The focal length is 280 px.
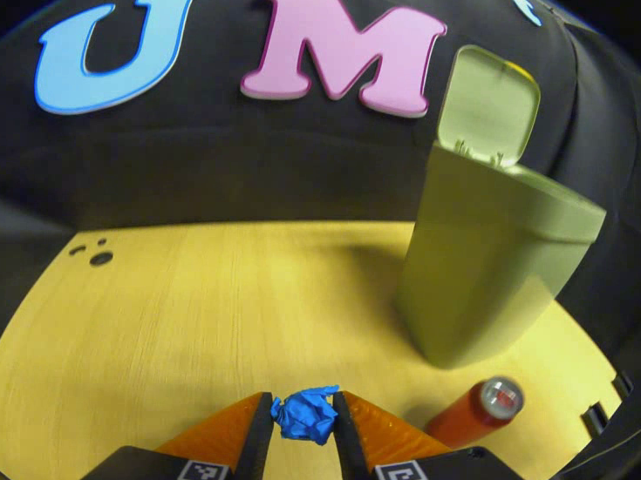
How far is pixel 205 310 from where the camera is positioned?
1.172 feet

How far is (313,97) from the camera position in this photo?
1.405ft

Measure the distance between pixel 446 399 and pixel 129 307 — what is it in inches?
18.24

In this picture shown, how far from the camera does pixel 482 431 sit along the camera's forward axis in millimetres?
171

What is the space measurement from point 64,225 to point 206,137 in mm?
430

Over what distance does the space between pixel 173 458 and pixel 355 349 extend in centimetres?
30.4

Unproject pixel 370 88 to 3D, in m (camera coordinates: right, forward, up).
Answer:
(0.094, 0.432, 0.314)

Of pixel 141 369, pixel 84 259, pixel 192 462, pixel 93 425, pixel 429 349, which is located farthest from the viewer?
pixel 84 259

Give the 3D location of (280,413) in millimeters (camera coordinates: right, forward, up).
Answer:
(-18, 108, -93)

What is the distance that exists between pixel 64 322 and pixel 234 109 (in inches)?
18.91

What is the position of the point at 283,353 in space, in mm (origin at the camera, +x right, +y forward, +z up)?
(-43, 311, -156)

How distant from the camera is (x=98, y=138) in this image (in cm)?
35.7

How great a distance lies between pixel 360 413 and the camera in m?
0.103

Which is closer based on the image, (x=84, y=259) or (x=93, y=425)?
(x=93, y=425)

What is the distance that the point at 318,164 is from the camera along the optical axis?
52.3 centimetres

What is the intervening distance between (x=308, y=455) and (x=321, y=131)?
0.537 metres

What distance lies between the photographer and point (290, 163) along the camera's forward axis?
51.2 centimetres

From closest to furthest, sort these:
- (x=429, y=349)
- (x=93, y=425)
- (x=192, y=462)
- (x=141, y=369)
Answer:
1. (x=192, y=462)
2. (x=93, y=425)
3. (x=141, y=369)
4. (x=429, y=349)

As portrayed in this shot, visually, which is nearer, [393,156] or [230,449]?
[230,449]

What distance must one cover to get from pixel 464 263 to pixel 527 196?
0.377ft

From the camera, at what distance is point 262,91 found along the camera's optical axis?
0.398m

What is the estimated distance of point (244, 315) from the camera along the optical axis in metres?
0.360

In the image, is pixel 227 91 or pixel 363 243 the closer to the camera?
pixel 227 91
